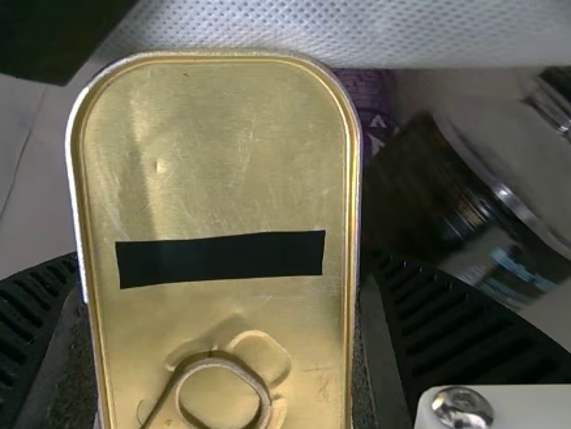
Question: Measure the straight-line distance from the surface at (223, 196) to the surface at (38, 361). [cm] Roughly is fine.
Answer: around 4 cm

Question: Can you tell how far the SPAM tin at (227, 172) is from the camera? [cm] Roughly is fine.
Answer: around 10 cm

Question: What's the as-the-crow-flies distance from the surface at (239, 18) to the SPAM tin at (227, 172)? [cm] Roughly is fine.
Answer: around 3 cm

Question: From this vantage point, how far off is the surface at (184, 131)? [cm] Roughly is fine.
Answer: around 10 cm

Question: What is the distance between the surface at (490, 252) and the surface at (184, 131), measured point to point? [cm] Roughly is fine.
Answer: around 10 cm

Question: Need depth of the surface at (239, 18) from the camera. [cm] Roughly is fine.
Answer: around 10 cm

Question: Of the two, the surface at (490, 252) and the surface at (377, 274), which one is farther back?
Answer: the surface at (490, 252)

